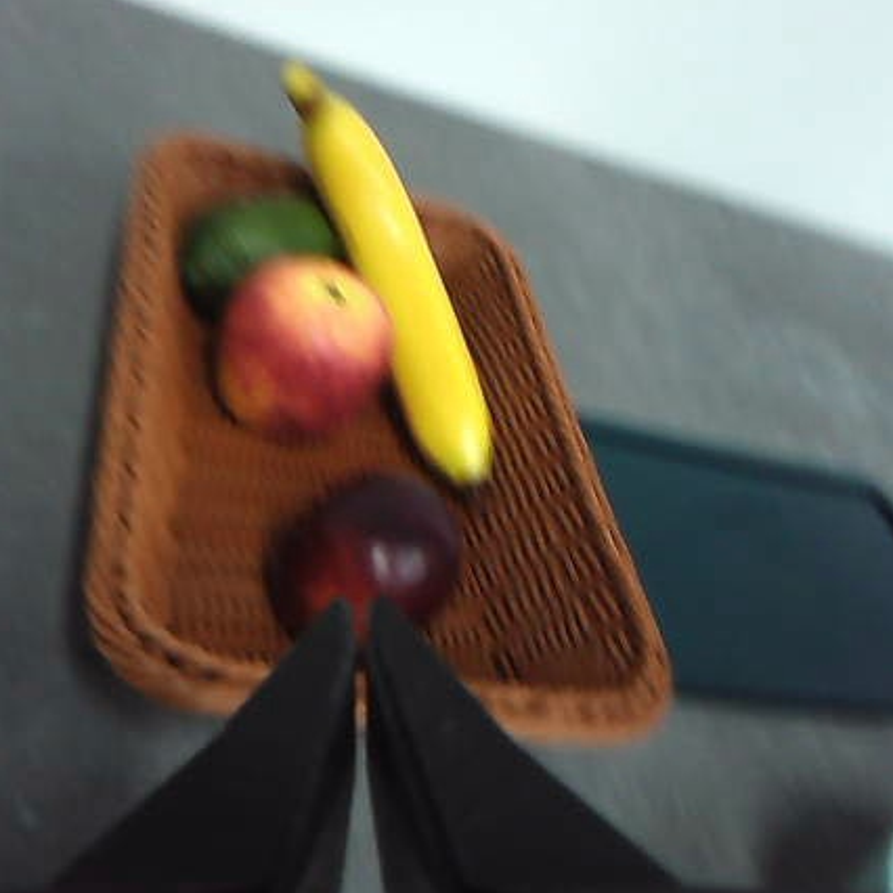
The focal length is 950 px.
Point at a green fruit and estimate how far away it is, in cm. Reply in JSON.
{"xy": [256, 235], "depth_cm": 40.5}
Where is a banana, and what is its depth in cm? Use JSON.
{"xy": [393, 271], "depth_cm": 42.2}
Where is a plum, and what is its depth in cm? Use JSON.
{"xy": [372, 550], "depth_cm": 30.9}
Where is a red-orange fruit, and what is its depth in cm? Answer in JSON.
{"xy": [300, 342], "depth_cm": 35.7}
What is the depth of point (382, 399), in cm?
44.3
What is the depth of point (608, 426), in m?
0.518
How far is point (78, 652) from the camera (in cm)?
31.4
